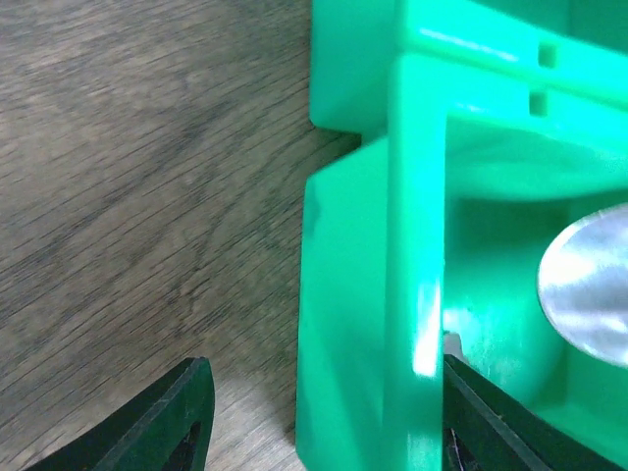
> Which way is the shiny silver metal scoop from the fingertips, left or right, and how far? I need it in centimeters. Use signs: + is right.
8.9
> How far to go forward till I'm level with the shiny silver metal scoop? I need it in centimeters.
4.1
